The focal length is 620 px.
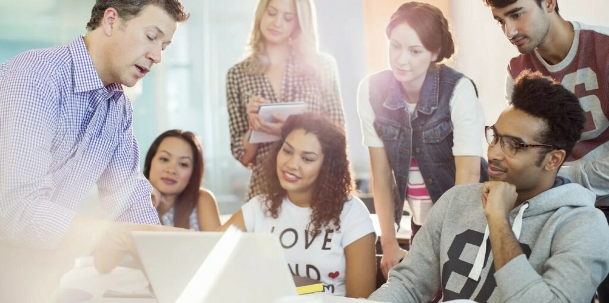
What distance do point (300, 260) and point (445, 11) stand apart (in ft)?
6.36

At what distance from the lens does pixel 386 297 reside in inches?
58.2

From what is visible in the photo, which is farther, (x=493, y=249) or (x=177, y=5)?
(x=177, y=5)

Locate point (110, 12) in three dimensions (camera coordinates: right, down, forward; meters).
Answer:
(-0.53, -0.38, 1.68)

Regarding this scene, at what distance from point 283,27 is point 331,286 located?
1.13m

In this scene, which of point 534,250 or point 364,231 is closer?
point 534,250

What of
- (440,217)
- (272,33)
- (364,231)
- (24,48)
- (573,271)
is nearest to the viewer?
(573,271)

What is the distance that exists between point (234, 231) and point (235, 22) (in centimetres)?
449

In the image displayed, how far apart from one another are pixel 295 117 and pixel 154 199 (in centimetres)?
69

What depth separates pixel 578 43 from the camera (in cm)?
190

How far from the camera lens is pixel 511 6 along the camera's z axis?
1.91m

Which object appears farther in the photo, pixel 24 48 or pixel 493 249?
pixel 24 48

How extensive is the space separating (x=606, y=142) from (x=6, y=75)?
5.59 feet

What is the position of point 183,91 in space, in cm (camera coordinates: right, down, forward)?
(-104, -51, 534)

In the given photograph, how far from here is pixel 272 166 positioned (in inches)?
92.8

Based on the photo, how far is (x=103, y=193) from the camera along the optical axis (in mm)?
1824

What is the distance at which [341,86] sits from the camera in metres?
4.95

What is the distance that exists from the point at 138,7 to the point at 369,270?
1080mm

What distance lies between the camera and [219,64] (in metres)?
5.35

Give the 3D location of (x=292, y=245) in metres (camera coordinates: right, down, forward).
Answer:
(-0.04, 0.32, 2.11)

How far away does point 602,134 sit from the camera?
1.90 meters

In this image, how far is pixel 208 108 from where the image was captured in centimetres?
537

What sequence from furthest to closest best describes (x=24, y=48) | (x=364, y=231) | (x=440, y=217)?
1. (x=24, y=48)
2. (x=364, y=231)
3. (x=440, y=217)
